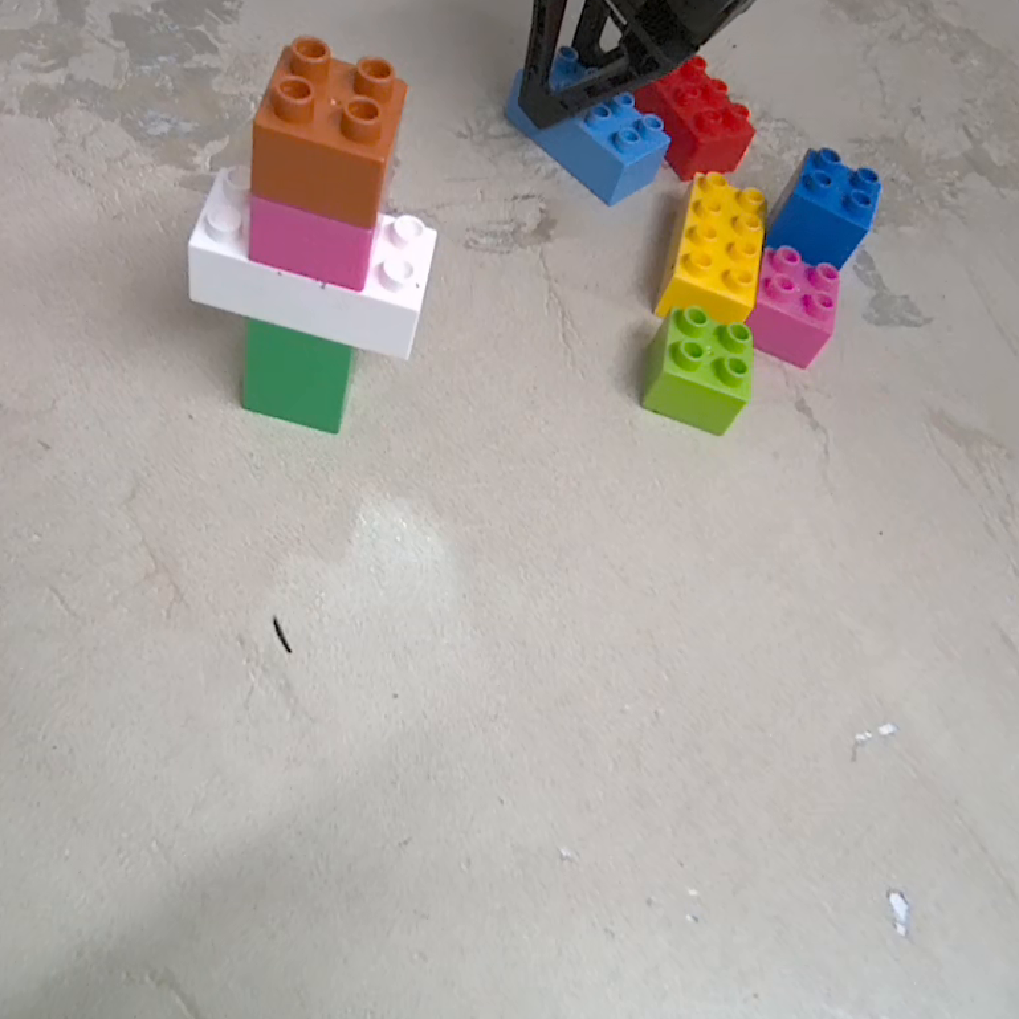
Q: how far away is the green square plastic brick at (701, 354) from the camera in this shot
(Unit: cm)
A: ~31 centimetres.
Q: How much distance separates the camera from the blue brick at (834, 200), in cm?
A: ~35 centimetres.
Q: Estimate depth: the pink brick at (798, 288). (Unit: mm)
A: ~344 millimetres.
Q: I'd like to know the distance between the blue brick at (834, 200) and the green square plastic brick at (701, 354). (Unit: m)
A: ~0.10 metres.
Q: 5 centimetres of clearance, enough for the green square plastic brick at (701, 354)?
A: Yes.
